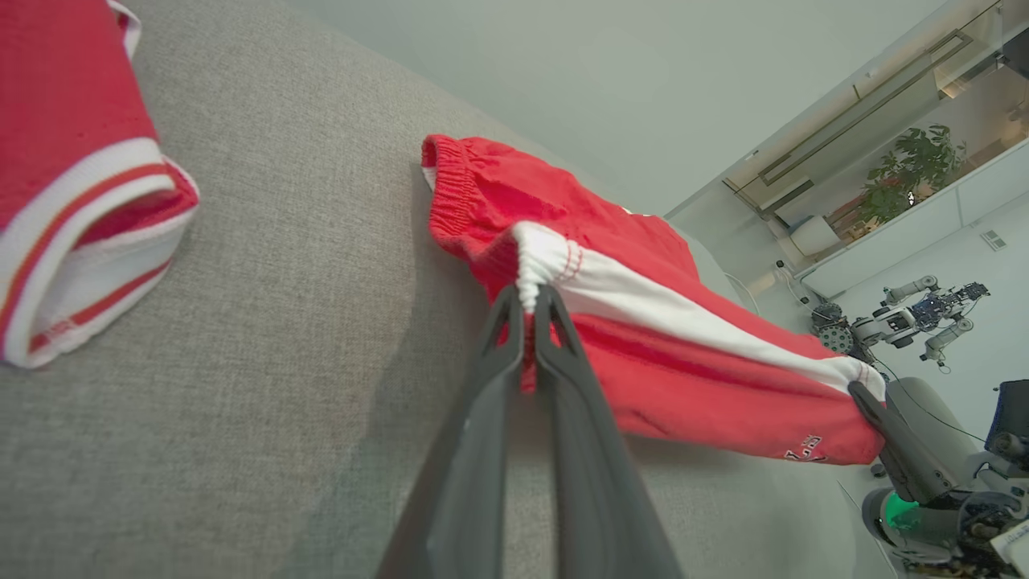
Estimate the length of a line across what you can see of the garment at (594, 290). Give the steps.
Real size ≈ 32.2 cm
Opposite edges: (423, 169), (839, 463)
Apparent size = √((839 - 423)² + (463 - 169)²) = 509 px
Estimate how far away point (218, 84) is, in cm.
17.2
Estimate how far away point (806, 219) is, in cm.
352.4
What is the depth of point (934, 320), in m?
2.047
